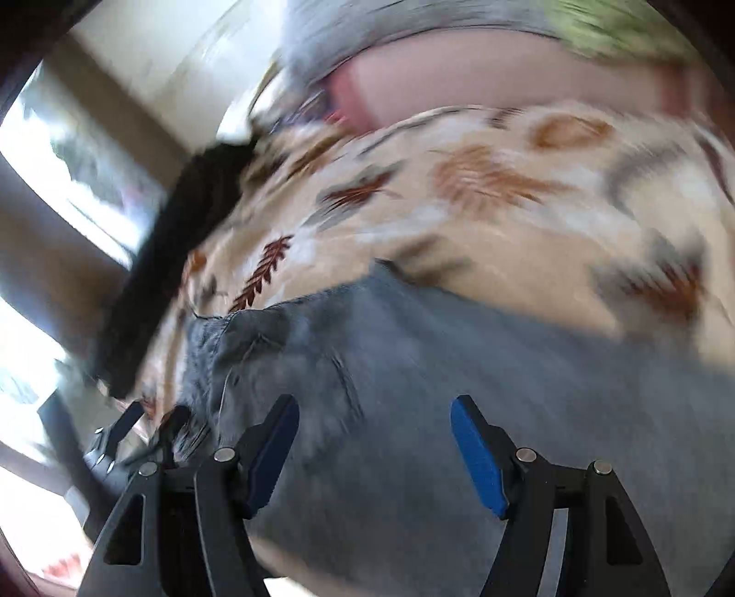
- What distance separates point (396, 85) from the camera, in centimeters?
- 38.9 centimeters
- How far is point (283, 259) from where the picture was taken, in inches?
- 11.7 inches
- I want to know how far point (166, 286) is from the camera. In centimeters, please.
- 46.1 centimeters
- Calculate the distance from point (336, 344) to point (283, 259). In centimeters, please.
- 15.3 centimeters
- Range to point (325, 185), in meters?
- 0.350 meters
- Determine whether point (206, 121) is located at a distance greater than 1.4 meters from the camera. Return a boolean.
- False
